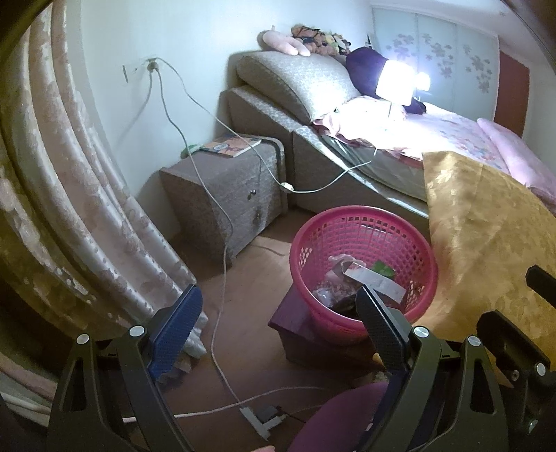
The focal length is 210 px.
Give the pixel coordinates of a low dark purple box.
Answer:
[295, 323]

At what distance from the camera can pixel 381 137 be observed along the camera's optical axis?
0.812 meters

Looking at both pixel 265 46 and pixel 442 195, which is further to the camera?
pixel 265 46

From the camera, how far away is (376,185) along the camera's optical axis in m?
0.833

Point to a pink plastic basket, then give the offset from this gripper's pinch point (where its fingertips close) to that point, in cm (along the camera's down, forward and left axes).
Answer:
(361, 223), offset (-4.9, 21.4, -14.2)

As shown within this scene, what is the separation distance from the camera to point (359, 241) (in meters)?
0.365

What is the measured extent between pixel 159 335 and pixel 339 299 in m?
0.302

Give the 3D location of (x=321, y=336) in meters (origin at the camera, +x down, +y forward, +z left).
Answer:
(0.196, 0.358, -0.081)

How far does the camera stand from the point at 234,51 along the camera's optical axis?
0.844 metres

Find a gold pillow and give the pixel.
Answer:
(487, 236)

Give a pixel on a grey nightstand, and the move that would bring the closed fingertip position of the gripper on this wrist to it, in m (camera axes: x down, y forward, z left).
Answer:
(226, 188), offset (-0.194, 0.639, 0.191)

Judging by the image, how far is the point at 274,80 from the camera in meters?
0.842

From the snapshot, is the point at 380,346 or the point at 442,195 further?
the point at 442,195

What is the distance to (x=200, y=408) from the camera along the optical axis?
0.518 metres

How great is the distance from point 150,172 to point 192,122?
1.046ft

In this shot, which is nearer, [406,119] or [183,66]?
[183,66]

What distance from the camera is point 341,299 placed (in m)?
0.300

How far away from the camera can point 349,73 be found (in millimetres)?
1251

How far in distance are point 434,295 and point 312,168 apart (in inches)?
32.67

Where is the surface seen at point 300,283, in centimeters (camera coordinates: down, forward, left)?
(6.2, 24.8, -2.6)

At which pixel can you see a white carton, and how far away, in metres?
[375, 278], 0.308 metres

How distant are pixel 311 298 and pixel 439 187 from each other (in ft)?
1.022

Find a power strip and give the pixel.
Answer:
(255, 422)
